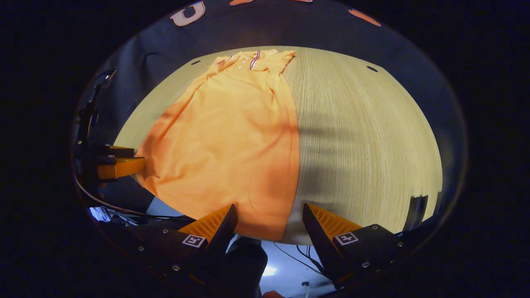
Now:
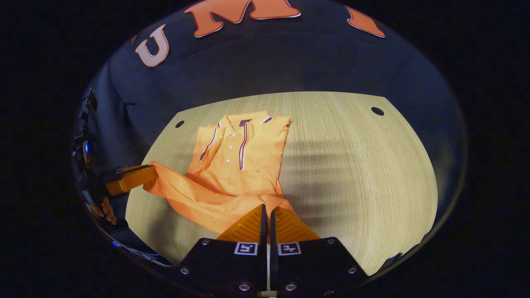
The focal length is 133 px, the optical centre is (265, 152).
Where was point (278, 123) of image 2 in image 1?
[283, 53]
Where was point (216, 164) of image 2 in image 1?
[228, 71]
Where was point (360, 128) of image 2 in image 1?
[352, 69]
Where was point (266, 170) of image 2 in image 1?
[270, 70]
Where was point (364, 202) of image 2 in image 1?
[357, 100]
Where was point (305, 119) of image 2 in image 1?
[306, 57]
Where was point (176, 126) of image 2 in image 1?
[192, 64]
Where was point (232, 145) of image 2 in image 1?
[244, 63]
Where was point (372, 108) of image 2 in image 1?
[367, 66]
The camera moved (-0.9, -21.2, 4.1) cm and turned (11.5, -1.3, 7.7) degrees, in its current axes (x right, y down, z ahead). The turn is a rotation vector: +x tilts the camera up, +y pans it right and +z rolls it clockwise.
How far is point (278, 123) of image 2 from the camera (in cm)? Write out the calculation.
Match in image 1: (283, 53)
Lens distortion: too large to triangulate
Depth by eye ≈ 34.3 cm
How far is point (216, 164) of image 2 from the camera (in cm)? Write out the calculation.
Match in image 1: (228, 71)
Lens distortion: too large to triangulate
Depth by eye ≈ 30.4 cm
